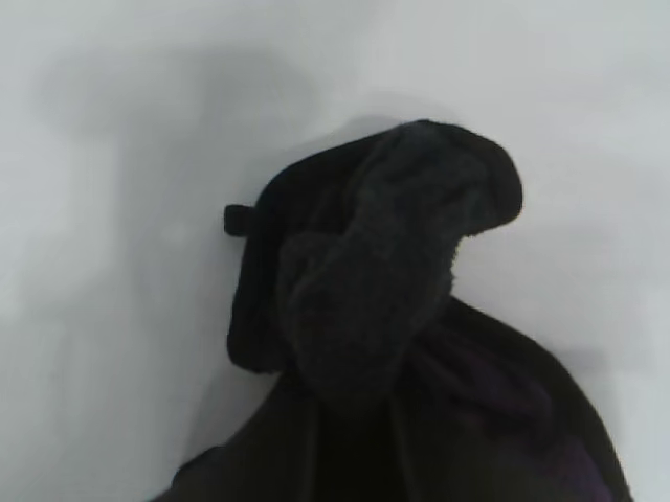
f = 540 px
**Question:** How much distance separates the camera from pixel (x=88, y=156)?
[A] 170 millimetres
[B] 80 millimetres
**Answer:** A

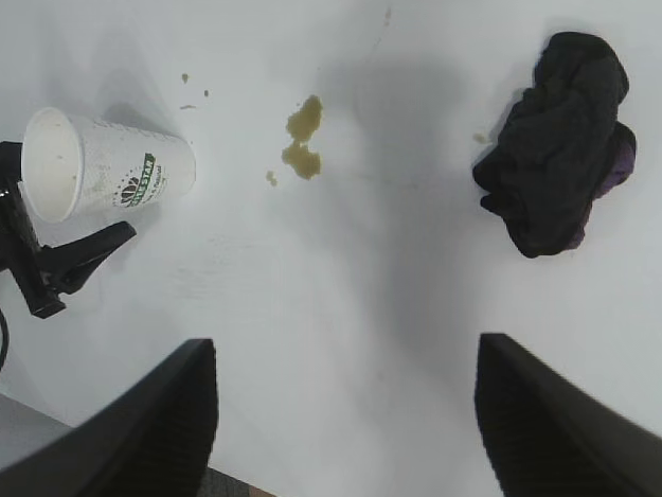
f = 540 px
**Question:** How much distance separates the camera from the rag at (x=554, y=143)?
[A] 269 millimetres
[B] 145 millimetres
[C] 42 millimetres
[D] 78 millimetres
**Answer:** A

